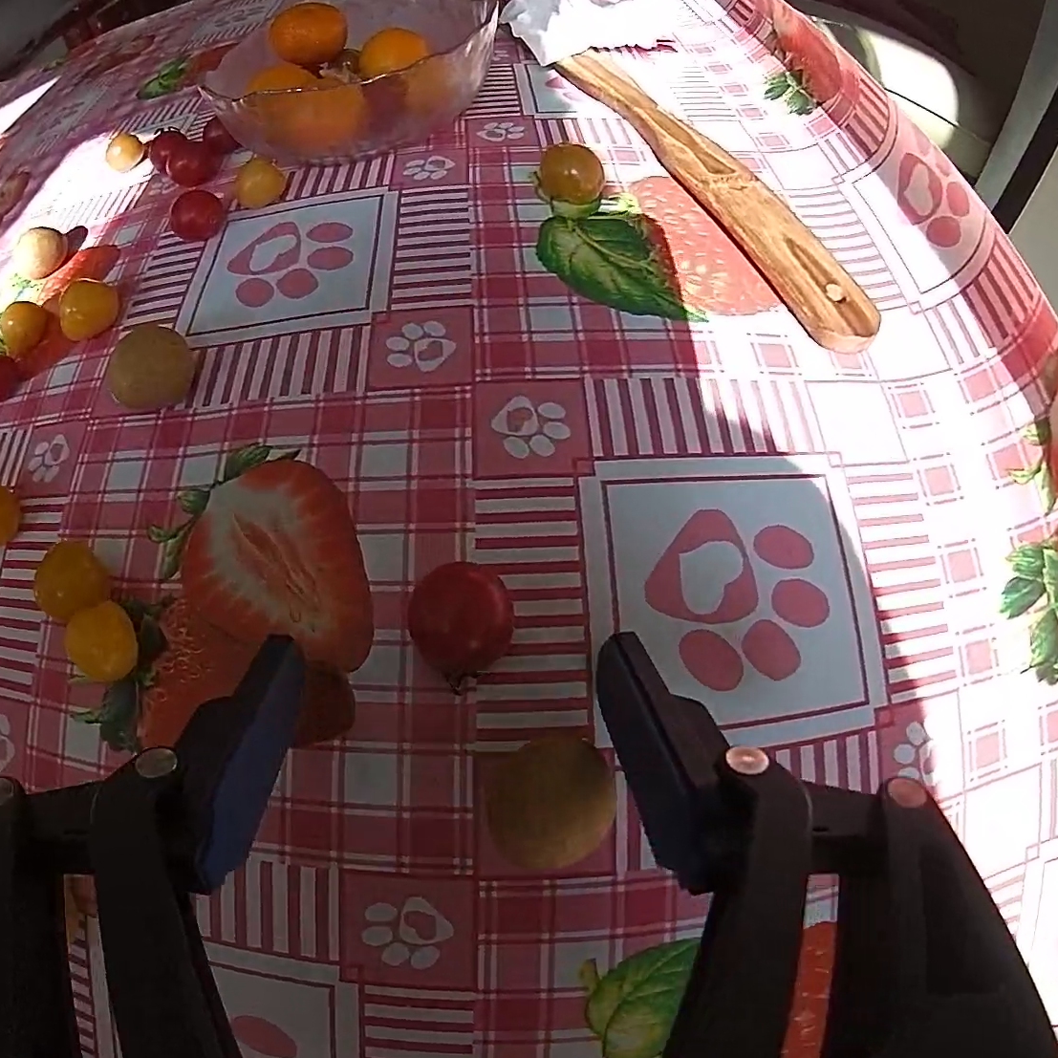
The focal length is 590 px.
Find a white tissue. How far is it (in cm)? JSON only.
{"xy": [565, 13], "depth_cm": 21.4}
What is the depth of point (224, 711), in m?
0.086
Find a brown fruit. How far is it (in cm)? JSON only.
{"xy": [550, 802], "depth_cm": 9.5}
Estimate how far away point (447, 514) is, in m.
0.142
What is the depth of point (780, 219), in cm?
16.4
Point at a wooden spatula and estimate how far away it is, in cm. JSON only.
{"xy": [723, 190], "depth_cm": 17.1}
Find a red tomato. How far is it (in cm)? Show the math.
Location: (462, 617)
Endpoints: (429, 571), (491, 664)
Size in pixels = sqrt((491 - 429)^2 + (664 - 571)^2) = 112 px
Real size: about 2.3 cm
Distance from the camera = focal length * real size / size in pixels = 590 * 2.3 / 112 = 12.1 cm
